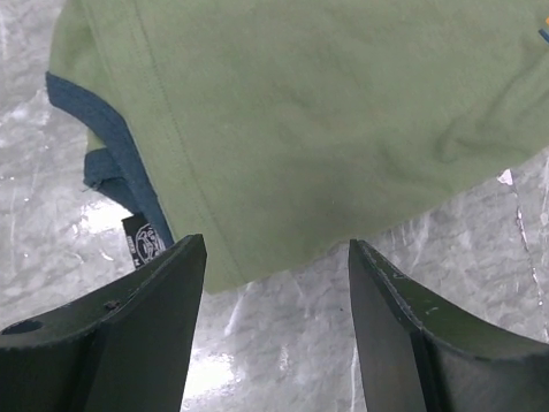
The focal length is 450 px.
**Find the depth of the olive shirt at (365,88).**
approximately 253 mm

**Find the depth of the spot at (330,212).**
approximately 254 mm

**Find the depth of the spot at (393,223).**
approximately 259 mm

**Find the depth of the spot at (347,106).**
approximately 254 mm

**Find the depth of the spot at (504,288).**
approximately 276 mm

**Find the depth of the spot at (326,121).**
approximately 254 mm

